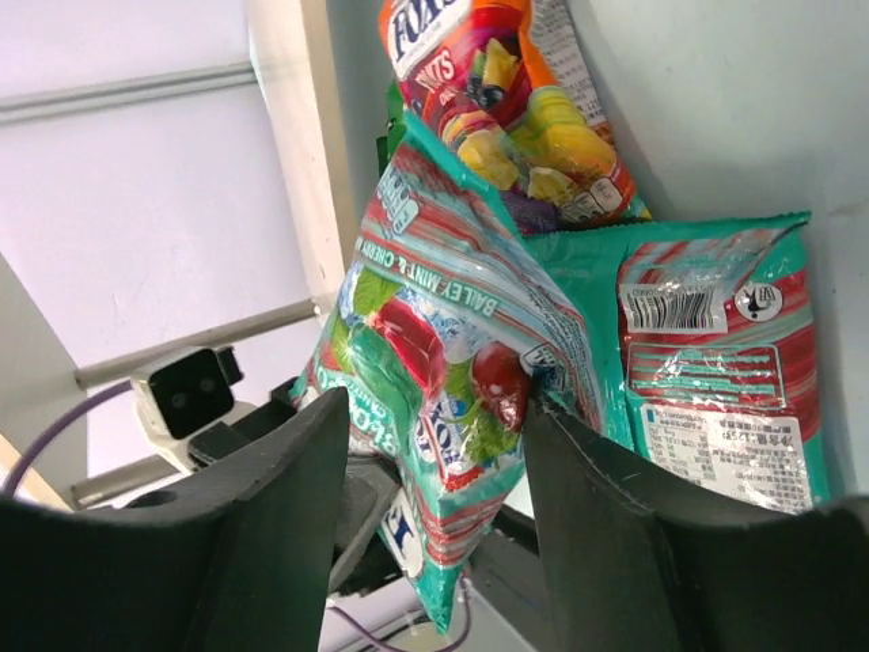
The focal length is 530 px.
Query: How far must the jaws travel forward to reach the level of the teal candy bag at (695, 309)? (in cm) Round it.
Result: 3 cm more.
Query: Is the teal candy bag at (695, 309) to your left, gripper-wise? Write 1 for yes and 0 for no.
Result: 0
